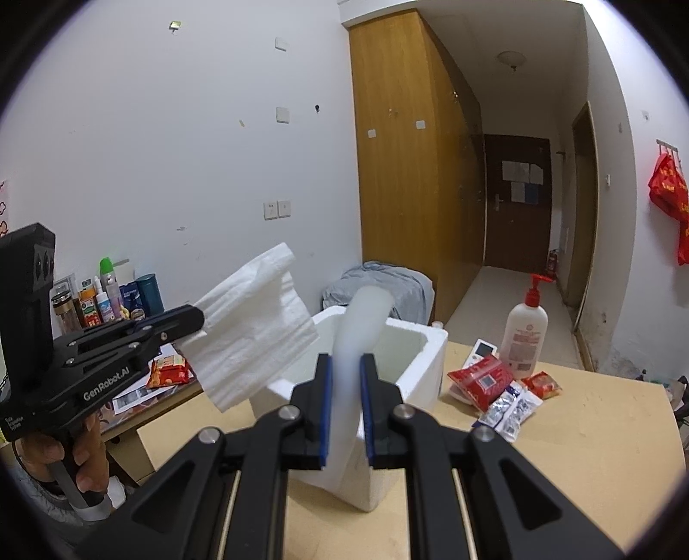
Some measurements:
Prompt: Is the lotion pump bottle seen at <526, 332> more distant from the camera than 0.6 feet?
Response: yep

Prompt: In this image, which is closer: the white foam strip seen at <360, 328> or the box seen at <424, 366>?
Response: white foam strip

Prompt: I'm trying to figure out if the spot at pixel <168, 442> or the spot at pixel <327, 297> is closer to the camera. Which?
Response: spot at pixel <168, 442>

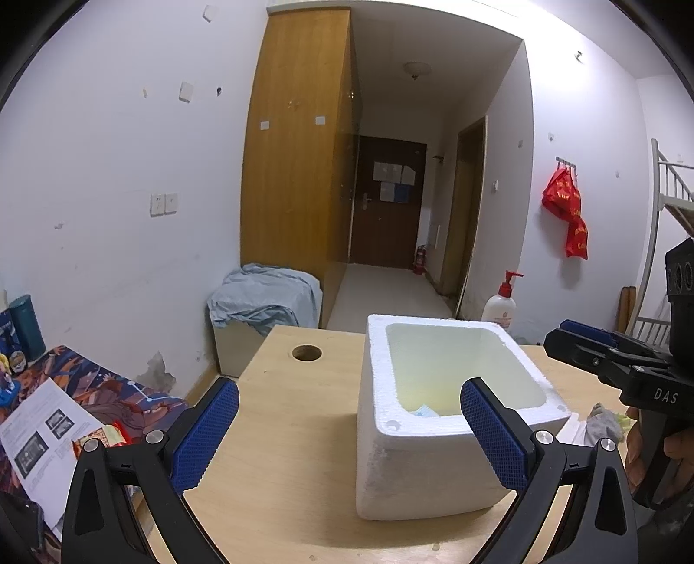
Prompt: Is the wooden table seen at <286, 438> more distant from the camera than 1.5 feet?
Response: nope

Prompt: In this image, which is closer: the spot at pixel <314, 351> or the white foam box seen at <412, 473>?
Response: white foam box seen at <412, 473>

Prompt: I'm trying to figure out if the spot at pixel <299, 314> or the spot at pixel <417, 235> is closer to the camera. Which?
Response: spot at pixel <299, 314>

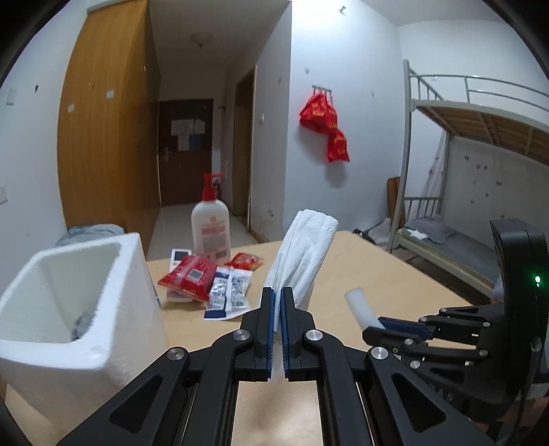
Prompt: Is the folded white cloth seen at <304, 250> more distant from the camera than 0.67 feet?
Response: nope

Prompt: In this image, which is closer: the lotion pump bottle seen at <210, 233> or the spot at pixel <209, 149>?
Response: lotion pump bottle seen at <210, 233>

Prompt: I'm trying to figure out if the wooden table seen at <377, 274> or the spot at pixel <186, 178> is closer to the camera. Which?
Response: wooden table seen at <377, 274>

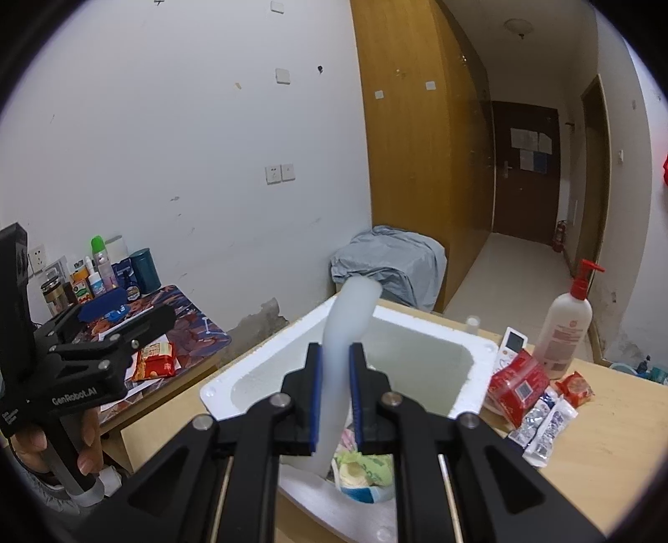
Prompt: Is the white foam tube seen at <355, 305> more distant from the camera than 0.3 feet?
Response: yep

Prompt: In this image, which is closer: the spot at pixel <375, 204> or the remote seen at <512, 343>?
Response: remote seen at <512, 343>

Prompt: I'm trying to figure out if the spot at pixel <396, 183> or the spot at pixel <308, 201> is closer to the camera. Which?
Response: spot at pixel <308, 201>

